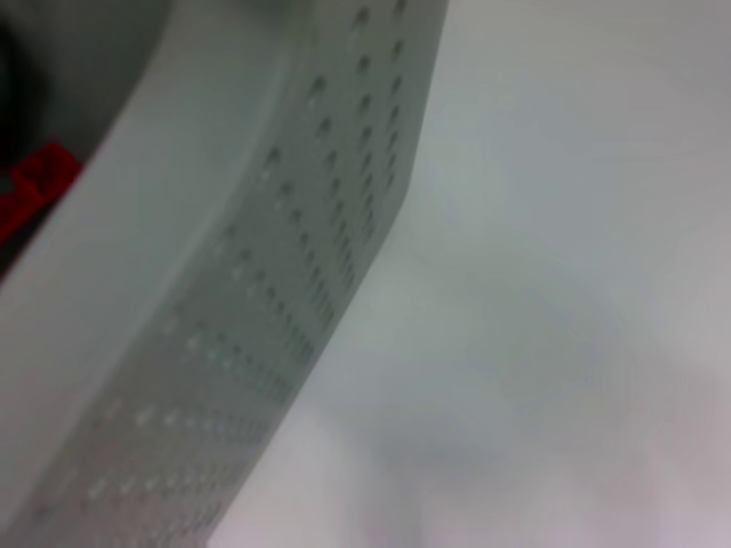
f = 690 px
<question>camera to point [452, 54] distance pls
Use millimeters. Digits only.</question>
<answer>219</answer>
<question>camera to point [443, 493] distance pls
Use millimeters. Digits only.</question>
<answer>190</answer>
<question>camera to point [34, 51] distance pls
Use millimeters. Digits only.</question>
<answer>216</answer>
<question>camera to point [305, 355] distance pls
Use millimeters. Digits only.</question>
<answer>170</answer>
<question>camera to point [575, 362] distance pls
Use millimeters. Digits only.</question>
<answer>197</answer>
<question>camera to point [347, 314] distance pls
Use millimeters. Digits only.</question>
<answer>201</answer>
